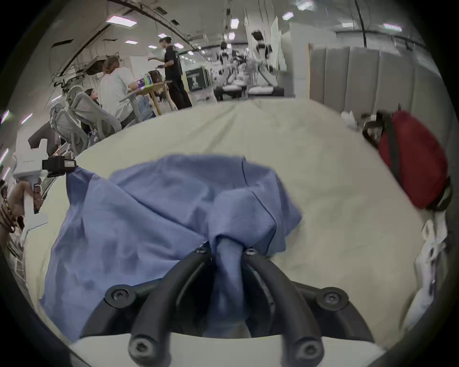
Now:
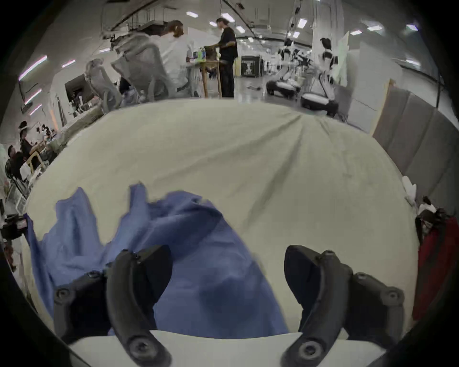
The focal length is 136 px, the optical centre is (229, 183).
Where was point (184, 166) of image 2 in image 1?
[151, 157]
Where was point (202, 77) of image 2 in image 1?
[153, 102]
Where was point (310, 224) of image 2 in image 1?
[240, 154]
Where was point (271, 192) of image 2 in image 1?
[209, 148]
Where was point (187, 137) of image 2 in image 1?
[149, 143]
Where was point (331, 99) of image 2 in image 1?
[275, 86]
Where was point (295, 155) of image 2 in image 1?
[227, 127]
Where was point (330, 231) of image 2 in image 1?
[258, 154]
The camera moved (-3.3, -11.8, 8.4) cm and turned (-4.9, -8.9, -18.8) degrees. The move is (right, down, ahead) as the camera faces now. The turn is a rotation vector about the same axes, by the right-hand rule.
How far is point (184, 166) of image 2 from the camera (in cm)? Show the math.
In image 1: (151, 157)
Lens distortion: too large to triangulate
Estimated depth ≈ 24.5 cm
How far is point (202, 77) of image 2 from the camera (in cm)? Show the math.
In image 1: (153, 102)
Lens distortion: too large to triangulate
Estimated depth ≈ 127.7 cm
